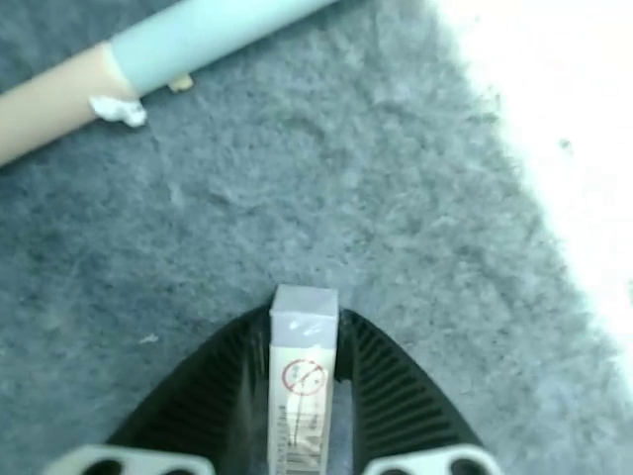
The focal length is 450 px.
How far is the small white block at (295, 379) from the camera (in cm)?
10.5
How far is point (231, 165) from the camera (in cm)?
10.7
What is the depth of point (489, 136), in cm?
10.6
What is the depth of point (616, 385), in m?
0.127
